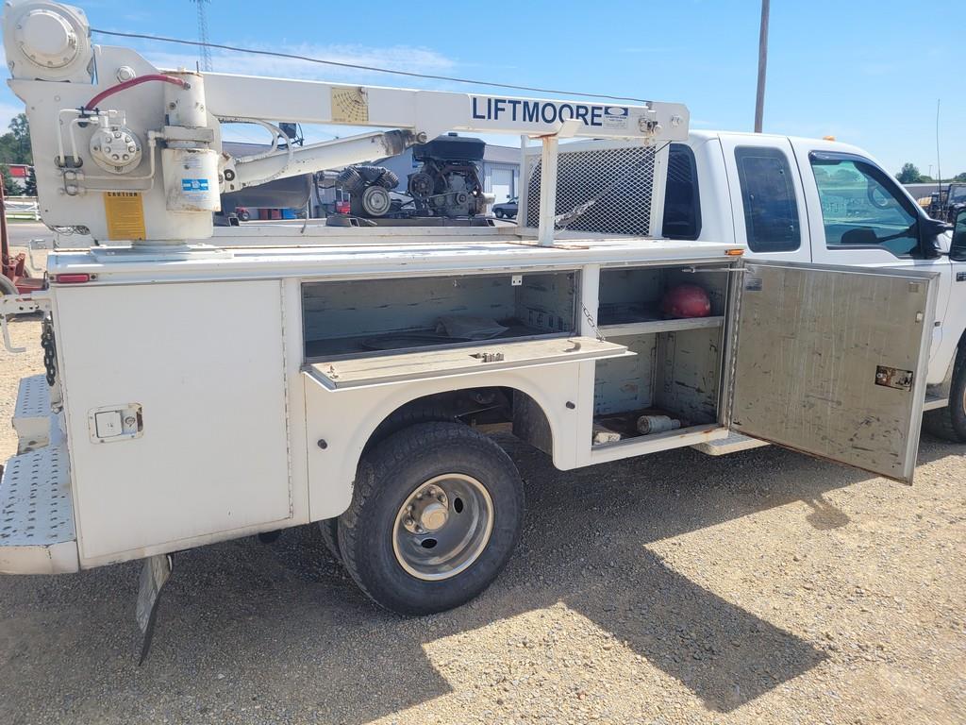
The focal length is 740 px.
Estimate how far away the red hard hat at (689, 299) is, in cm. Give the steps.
Edge pixels: (662, 301), (710, 301)
Actual size ≈ 29.0 cm
Size in the image = 710 − 662 = 48 px
Depth = focal length × actual size ÷ size in the image = 740 × 29.0 ÷ 48 = 447.1 cm
